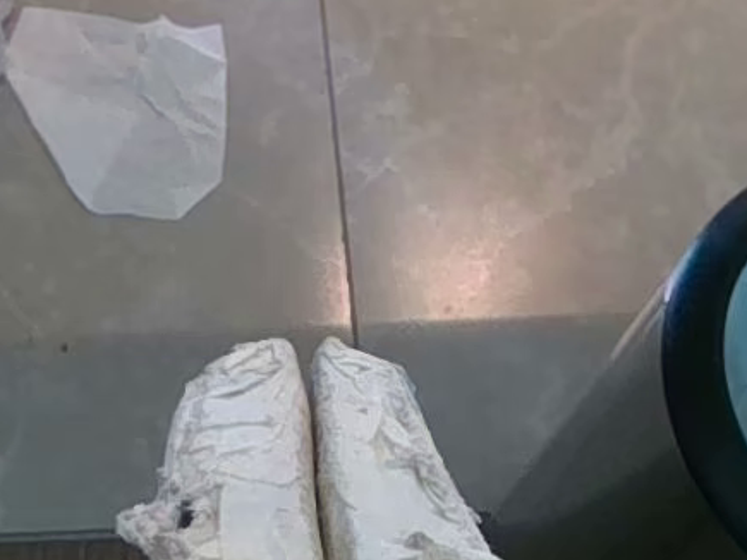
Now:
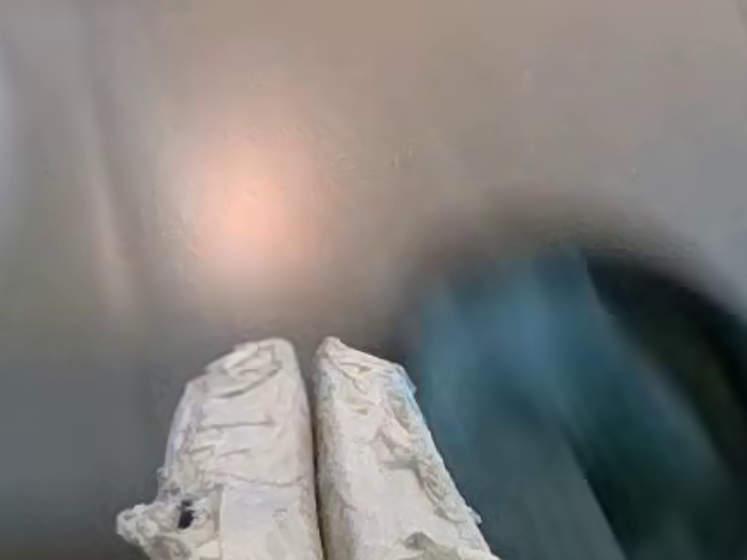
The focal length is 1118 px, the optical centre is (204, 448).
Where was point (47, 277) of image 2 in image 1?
[255, 257]
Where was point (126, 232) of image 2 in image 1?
[343, 212]
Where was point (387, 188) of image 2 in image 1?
[642, 169]
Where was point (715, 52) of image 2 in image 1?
out of view
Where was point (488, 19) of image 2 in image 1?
out of view
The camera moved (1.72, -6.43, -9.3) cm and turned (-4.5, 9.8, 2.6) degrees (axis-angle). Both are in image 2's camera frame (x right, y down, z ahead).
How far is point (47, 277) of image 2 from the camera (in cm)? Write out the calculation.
Match in image 1: (255, 257)
Lens distortion: small
Without the rotation = (255, 257) rotated by (4.5, -9.8, -2.6) degrees = (51, 165)
Parallax in y = 165 - 277 = -112 px
Pixels from centre = 165 - 448 = -283 px
Depth = (focal length × move down - pixels from centre × move ahead) / parallax = (1118 × (-6.43) - (-283) × (-9.3)) / (-112) = (-7188.74 - 2631.9) / (-112) = -9820.64 / (-112) = 87.7 cm
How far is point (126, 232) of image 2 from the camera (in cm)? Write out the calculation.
Match in image 1: (343, 212)
Lens distortion: small
Without the rotation = (343, 212) rotated by (4.5, -9.8, -2.6) degrees = (139, 118)
Parallax in y = 118 - 232 = -114 px
Pixels from centre = 118 - 448 = -330 px
Depth = (focal length × move down - pixels from centre × move ahead) / parallax = (1118 × (-6.43) - (-330) × (-9.3)) / (-114) = (-7188.74 - 3069) / (-114) = -10257.74 / (-114) = 90.0 cm
